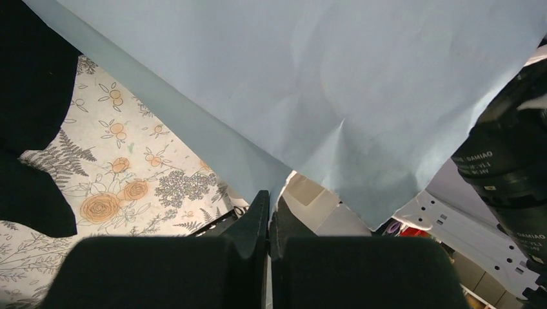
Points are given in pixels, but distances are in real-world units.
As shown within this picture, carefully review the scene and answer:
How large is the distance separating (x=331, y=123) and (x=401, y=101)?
33 mm

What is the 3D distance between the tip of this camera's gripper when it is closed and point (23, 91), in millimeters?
202

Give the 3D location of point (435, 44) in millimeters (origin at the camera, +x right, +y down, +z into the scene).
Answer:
(71, -50, 122)

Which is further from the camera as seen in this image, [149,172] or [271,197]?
[149,172]

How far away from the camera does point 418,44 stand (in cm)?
12.2

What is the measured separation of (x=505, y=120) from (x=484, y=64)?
0.039 meters

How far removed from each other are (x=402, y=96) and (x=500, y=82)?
1.72 inches

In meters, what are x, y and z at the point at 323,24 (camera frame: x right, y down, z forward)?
(0.021, -0.059, 0.122)

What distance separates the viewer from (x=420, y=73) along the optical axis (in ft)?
0.407

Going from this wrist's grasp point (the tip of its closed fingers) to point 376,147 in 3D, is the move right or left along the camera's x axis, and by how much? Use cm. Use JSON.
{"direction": "right", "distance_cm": 4.9}

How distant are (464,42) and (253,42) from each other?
0.095 m

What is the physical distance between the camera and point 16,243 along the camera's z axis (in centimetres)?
28.1

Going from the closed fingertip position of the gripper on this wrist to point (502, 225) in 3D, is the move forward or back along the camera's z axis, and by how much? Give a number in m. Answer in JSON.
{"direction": "forward", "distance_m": 0.026}

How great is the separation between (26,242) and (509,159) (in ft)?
1.376

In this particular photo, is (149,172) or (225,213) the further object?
(225,213)

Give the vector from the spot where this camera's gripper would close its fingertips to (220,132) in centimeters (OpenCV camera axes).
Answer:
(-2.8, -3.2, 0.2)

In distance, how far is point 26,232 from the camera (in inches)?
11.13

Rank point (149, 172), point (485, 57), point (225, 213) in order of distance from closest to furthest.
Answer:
point (485, 57) → point (149, 172) → point (225, 213)

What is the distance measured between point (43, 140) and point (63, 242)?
0.145 m

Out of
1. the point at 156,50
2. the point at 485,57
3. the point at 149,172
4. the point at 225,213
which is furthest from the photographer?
the point at 225,213

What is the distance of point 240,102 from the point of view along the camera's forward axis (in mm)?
135

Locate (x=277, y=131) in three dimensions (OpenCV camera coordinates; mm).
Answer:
(1, -12, 131)

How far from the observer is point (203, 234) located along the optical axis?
0.435 meters

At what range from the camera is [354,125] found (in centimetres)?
12.7

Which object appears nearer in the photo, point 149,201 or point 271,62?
point 271,62

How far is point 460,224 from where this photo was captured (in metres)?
0.420

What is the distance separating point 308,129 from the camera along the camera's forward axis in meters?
0.128
